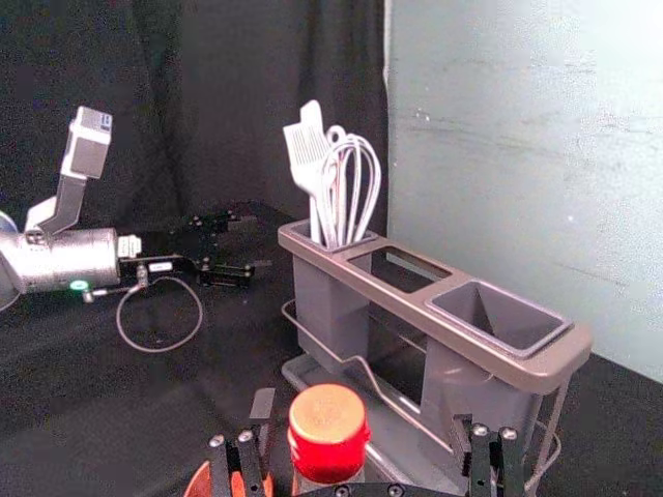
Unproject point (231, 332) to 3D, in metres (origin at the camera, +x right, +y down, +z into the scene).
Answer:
(-0.117, 0.098, 0.480)

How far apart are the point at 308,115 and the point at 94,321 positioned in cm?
37.1

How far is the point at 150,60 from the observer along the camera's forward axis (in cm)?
71.4

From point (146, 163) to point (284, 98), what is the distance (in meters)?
0.31

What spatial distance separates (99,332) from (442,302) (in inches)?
16.36

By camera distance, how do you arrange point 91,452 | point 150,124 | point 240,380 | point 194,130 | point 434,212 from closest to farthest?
point 91,452
point 240,380
point 150,124
point 194,130
point 434,212

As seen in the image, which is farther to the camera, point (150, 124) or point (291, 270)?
point (150, 124)

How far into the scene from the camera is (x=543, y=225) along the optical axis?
75.0 centimetres

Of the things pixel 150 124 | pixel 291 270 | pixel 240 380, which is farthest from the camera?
pixel 150 124

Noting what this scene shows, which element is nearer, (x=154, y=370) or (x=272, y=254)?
(x=154, y=370)

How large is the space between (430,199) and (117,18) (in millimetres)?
688

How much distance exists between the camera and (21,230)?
0.69m

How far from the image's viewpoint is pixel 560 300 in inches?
30.23

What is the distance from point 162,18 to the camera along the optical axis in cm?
70.1

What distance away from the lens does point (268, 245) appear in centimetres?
70.9

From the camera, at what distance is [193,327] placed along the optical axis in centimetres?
48.8

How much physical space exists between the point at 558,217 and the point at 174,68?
2.457 ft

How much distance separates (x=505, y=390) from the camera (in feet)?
0.69

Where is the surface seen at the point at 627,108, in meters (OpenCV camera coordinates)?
(0.441, -0.211, 0.602)

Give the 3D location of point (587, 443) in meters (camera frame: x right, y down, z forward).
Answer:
(0.216, 0.164, 0.340)

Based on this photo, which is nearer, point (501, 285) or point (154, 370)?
point (154, 370)

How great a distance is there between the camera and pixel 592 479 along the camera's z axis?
1.025 ft

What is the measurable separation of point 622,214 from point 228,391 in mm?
649
